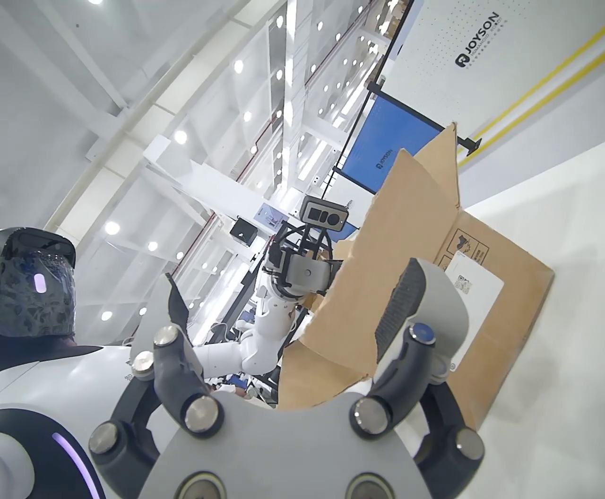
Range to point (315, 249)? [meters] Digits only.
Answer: 0.375
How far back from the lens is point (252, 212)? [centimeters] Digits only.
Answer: 421.0
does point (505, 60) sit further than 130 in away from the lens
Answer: no
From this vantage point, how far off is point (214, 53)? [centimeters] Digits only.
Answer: 419.8
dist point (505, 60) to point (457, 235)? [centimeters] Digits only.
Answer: 220.5
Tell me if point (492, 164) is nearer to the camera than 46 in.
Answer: no
